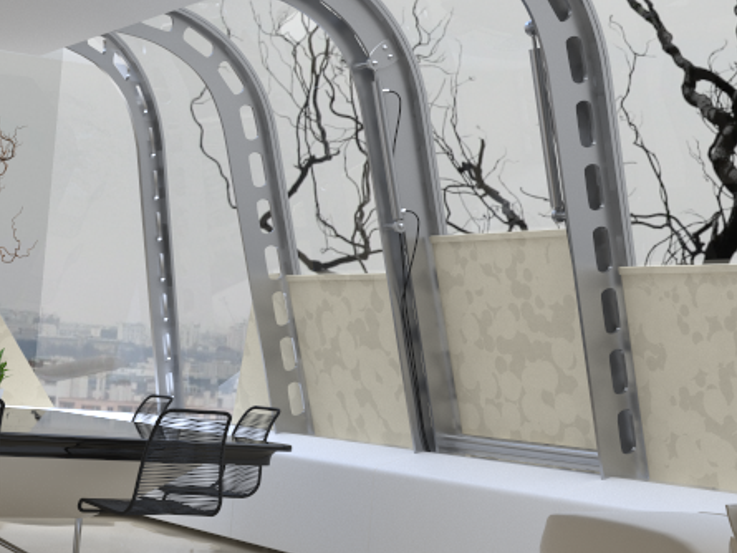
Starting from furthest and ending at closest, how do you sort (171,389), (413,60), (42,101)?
(171,389) > (42,101) > (413,60)

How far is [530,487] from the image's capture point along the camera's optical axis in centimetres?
700

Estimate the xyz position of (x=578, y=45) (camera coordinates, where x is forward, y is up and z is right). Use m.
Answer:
(6.92, 1.09, 0.99)

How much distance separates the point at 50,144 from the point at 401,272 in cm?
349

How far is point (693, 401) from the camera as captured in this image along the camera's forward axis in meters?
6.65

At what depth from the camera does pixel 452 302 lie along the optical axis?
8047 mm

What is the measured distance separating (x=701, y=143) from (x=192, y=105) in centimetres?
459

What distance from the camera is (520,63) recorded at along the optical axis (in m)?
7.33

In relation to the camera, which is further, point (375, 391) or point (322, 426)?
point (322, 426)

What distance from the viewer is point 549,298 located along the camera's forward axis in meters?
7.37

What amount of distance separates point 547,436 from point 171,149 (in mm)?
4165

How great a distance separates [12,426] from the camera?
6887mm

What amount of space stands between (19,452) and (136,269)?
457cm

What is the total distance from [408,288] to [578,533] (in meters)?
5.21

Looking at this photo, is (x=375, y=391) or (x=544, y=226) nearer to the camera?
(x=544, y=226)

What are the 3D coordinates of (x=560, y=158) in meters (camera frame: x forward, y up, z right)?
(6.75, 0.55, 0.89)

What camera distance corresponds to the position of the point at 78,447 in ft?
21.6

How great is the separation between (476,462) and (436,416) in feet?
1.72

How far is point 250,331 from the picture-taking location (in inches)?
393

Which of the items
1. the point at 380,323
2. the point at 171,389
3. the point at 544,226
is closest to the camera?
the point at 544,226

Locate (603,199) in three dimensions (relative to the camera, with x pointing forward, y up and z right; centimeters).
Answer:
(690, 37, 111)

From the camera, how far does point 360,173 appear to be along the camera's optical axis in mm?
8690
